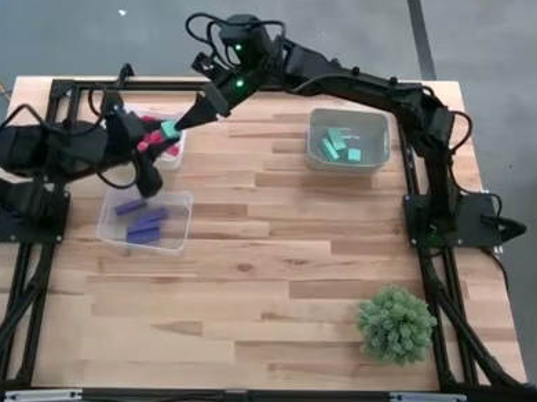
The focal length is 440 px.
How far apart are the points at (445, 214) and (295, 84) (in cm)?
44.6
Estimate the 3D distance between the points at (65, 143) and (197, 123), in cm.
23.3
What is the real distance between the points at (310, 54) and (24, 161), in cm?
47.8
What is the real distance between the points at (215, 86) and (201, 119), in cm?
7.7
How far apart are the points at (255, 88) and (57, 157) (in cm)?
34.7
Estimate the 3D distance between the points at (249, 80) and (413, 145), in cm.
29.4
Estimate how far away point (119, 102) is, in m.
0.736
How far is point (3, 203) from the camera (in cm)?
87.9
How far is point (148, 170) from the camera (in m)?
0.708
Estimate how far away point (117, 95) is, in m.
0.740
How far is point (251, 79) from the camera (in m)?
0.759
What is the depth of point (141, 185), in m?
0.725
